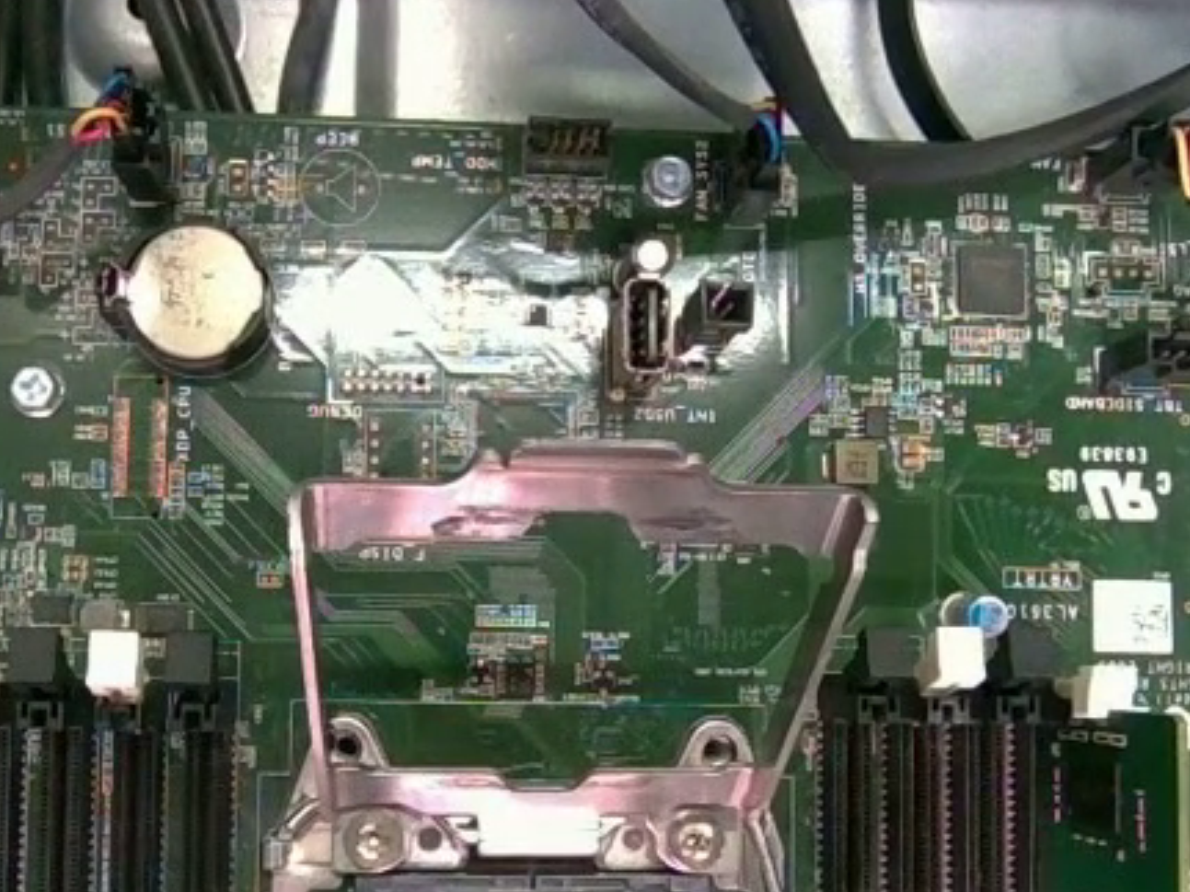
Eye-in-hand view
Measure the width of the chip @ column 989, row 269 from the image.
Looks like 0.5 inches.
camera to the green motherboard distance pls
Approximately 6.8 inches.
